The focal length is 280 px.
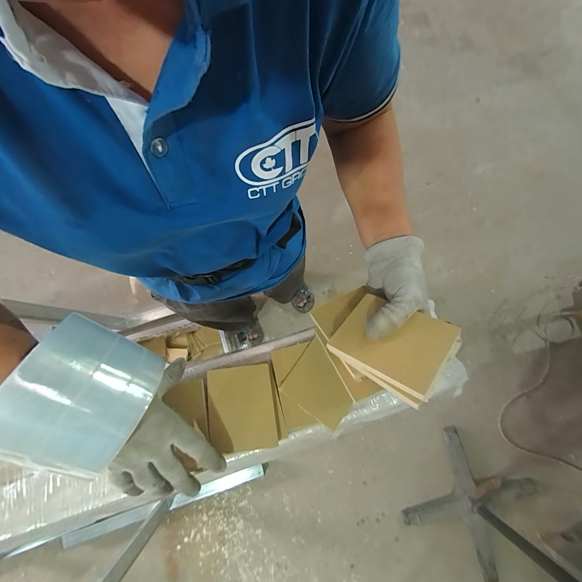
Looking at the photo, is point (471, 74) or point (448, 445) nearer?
point (448, 445)

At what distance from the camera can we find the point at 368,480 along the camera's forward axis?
44.76 inches

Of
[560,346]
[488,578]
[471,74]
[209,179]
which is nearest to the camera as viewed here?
[209,179]

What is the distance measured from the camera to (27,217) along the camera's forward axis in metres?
0.20

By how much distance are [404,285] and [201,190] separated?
20.4 cm

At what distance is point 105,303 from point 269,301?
72.0 cm

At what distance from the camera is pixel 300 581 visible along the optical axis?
1.04 metres

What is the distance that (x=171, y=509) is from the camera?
1.05 meters

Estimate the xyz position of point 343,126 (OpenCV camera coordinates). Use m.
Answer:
(0.066, -0.205, 0.350)

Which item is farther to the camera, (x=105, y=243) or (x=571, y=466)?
(x=571, y=466)

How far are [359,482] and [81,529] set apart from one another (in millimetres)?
1096

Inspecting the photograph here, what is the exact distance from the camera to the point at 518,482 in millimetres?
1095

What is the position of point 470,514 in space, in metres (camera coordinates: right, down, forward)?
(0.671, 0.833, 1.046)

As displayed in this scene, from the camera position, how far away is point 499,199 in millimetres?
1371

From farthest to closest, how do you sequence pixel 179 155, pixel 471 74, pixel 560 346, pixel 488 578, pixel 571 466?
pixel 471 74 → pixel 560 346 → pixel 571 466 → pixel 488 578 → pixel 179 155

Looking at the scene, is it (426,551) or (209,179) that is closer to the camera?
(209,179)

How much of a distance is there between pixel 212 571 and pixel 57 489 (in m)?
1.10

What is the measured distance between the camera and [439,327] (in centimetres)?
26.4

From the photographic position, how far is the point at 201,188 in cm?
23.0

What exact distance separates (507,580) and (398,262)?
150.7 cm

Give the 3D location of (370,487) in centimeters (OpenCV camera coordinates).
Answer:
(32.0, 79.1, 112.8)

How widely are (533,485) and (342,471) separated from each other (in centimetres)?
73.1

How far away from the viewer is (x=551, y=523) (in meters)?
1.08
